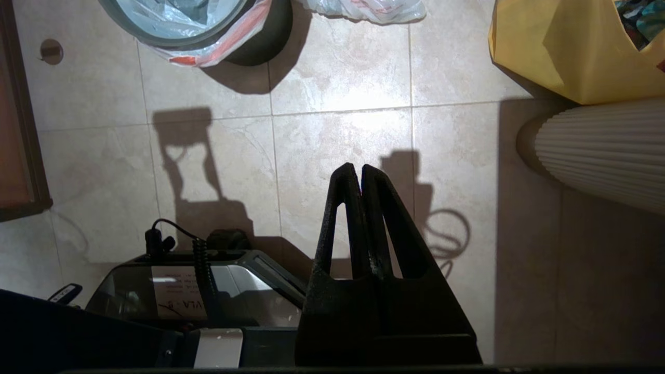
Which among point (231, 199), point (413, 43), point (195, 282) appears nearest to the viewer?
point (195, 282)

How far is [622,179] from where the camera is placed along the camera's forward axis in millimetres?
411

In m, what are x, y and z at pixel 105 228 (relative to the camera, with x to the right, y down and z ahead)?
(-0.583, 0.106, 0.852)

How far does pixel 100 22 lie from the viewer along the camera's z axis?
0.772 m

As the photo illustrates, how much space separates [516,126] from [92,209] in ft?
3.349

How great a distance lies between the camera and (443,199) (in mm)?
726

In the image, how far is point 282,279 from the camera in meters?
0.578

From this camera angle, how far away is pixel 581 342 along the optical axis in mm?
730

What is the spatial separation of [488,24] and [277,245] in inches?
25.64

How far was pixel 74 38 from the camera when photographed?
30.96 inches

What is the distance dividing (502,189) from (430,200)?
0.151m

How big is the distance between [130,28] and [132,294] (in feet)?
1.395

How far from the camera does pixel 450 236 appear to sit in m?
0.736

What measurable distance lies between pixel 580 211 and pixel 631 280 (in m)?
0.185

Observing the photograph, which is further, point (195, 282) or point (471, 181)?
point (471, 181)

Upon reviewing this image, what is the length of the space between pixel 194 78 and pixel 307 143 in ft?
0.982

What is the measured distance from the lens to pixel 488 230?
28.49 inches

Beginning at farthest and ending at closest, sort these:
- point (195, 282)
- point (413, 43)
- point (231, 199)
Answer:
point (231, 199), point (413, 43), point (195, 282)

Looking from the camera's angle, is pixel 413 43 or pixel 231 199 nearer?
pixel 413 43

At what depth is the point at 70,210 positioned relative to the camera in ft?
2.816

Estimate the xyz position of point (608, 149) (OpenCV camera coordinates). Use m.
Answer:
(0.346, -0.047, 0.418)

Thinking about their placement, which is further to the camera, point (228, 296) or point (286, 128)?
point (286, 128)

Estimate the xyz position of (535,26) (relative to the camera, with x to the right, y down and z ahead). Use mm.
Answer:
(324, -257, 533)
